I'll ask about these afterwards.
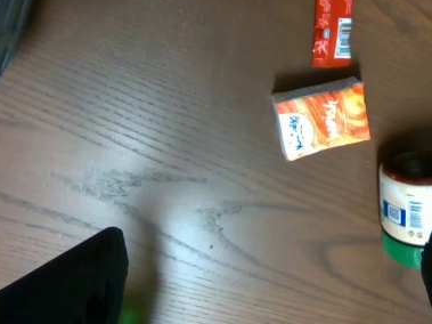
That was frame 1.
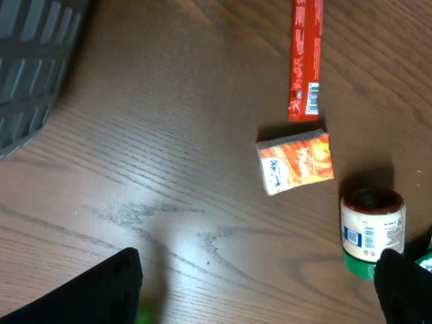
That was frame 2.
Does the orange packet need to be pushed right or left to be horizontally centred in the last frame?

left

